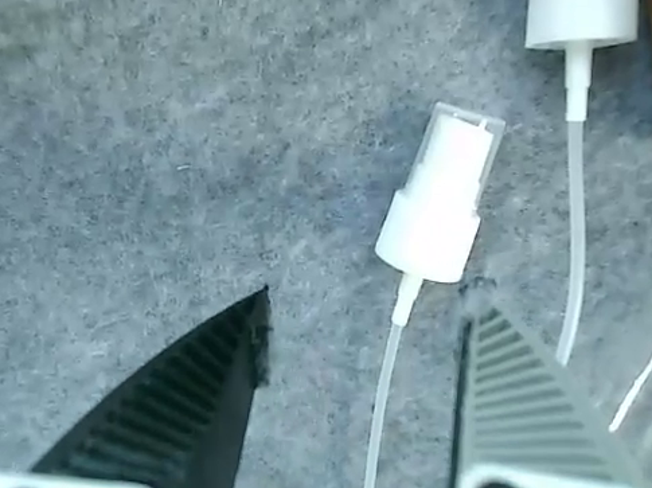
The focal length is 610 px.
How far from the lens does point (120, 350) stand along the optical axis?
186mm

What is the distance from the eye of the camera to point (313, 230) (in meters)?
0.169

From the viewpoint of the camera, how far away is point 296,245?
17.1cm

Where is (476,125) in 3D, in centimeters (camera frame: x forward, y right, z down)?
(14.4, 3.5, -2.8)

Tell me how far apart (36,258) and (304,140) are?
89 mm

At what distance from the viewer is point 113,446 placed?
0.288 ft

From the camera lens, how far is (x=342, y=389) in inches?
7.22

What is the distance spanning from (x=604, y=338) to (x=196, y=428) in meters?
0.123

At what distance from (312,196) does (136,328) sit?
0.225 ft

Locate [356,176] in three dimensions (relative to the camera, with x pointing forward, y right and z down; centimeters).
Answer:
(16.4, 0.8, -1.8)

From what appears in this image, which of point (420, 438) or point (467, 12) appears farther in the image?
point (420, 438)

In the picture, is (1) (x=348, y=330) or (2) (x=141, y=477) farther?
(1) (x=348, y=330)

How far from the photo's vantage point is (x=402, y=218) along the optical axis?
0.493ft

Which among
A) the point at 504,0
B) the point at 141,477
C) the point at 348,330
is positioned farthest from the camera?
the point at 348,330

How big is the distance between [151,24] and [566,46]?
0.102 metres

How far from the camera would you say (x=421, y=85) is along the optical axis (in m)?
0.155

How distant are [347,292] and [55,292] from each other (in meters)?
0.089

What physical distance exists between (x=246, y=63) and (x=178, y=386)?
0.089 metres

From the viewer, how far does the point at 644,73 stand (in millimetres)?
151

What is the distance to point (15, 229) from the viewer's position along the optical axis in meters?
0.176

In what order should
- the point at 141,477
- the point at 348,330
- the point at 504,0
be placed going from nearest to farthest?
1. the point at 141,477
2. the point at 504,0
3. the point at 348,330

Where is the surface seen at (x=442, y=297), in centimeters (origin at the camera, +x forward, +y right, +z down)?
(17.3, 3.3, 1.5)

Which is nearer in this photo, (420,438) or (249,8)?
(249,8)
